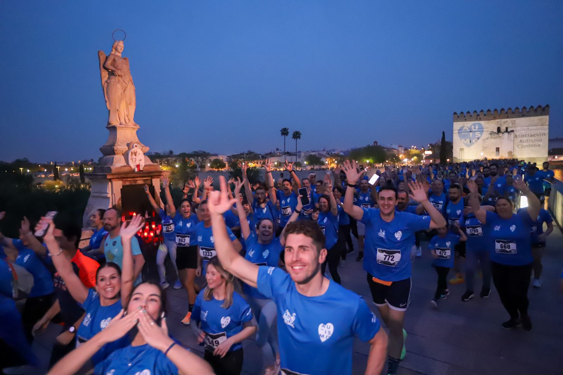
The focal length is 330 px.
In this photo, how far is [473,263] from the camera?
5637 millimetres

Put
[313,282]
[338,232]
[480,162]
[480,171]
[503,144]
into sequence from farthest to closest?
[503,144]
[480,162]
[480,171]
[338,232]
[313,282]

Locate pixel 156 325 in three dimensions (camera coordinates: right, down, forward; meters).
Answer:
(-0.72, 0.79, 1.92)

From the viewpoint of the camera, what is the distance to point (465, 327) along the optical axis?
479 centimetres

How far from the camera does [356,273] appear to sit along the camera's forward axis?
24.2 ft

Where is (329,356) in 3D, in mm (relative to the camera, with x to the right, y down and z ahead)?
(289, 1007, 1998)

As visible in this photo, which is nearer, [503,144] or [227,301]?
[227,301]

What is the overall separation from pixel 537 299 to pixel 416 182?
12.2ft

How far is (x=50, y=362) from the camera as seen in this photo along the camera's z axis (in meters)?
3.04

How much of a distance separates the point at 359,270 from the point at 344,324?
19.1 feet

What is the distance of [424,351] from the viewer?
13.8 ft

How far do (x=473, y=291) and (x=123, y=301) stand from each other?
558 cm

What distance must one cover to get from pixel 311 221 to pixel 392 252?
1863 mm

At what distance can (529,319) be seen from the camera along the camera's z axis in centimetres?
456

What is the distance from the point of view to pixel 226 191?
2344mm

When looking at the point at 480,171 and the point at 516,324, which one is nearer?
the point at 516,324

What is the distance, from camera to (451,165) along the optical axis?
26016 millimetres

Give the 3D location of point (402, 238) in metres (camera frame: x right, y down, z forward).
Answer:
(1.36, 0.57, 3.76)

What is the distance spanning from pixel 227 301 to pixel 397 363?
2022 mm

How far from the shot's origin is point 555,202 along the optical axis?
11430 mm

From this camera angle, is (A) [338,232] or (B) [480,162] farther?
(B) [480,162]

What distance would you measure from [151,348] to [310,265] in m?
1.13

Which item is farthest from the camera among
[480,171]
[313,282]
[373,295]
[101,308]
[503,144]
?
[503,144]
